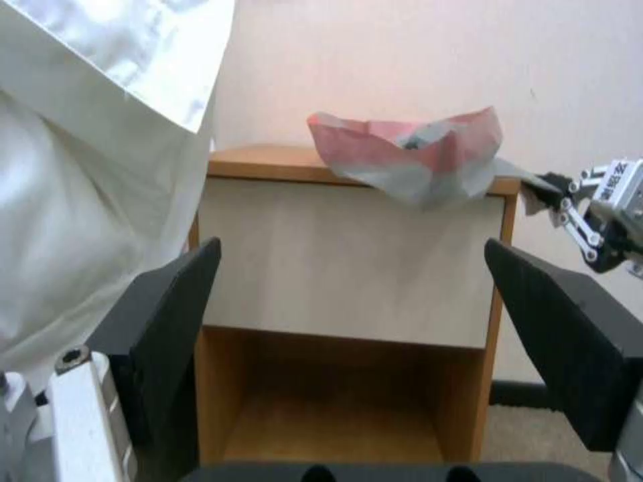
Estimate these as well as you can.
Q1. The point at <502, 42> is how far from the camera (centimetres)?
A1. The z-distance from the camera to the point at <502, 42> is 65.0 centimetres.

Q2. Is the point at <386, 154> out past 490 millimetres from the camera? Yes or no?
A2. No

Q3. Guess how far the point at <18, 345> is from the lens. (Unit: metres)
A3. Measured from the camera, the point at <18, 345> is 0.205 metres away.

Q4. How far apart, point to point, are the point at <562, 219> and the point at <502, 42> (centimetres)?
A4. Straight-line distance, the point at <562, 219> to the point at <502, 42>: 39.4 centimetres.

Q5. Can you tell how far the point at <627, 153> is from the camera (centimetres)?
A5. Looking through the camera, the point at <627, 153> is about 66.7 centimetres away.

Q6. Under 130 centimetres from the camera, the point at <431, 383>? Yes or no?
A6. Yes

